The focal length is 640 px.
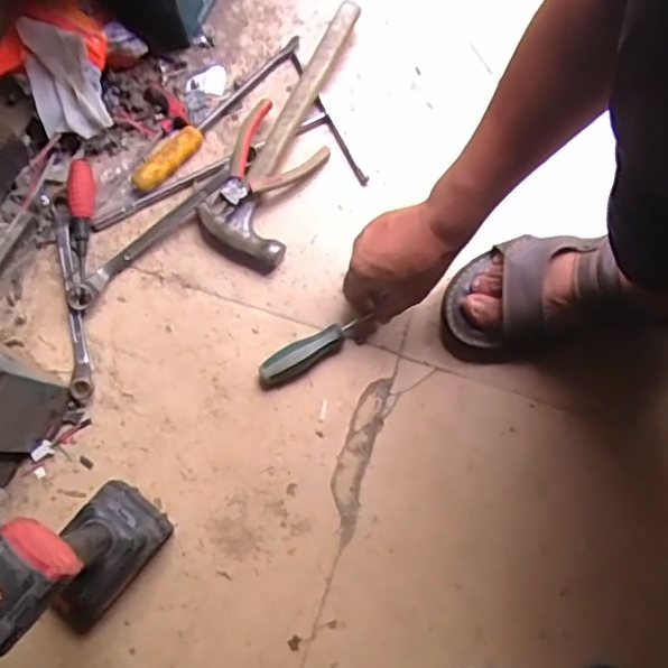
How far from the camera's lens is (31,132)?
70.9 cm

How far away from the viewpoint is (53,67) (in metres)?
0.68

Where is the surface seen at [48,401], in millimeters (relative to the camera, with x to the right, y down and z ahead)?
(-283, 67, 632)

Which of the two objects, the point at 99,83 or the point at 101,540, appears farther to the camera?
the point at 99,83

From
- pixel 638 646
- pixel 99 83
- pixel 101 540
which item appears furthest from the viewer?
pixel 99 83

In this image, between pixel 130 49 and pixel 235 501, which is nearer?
pixel 235 501

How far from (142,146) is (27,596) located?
499 millimetres

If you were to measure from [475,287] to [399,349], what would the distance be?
0.339ft

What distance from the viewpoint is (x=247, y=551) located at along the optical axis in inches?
25.21

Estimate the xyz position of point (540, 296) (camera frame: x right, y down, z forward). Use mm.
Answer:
(203, -37, 625)

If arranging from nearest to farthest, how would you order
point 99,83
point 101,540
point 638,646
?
point 101,540 < point 638,646 < point 99,83

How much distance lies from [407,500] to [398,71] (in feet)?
1.62

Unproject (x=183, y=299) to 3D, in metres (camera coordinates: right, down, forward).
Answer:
(-0.165, -0.037, 0.697)

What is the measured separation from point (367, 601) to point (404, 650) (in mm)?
57

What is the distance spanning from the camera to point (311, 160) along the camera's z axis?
718mm

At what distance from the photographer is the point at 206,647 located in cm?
62.3

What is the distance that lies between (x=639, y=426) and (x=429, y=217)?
327 millimetres

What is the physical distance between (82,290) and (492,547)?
50.0 cm

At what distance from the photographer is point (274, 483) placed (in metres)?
0.65

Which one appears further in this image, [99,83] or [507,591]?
[99,83]

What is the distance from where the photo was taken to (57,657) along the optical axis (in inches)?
24.18

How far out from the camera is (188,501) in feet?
2.13

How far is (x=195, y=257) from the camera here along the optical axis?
70.4 cm
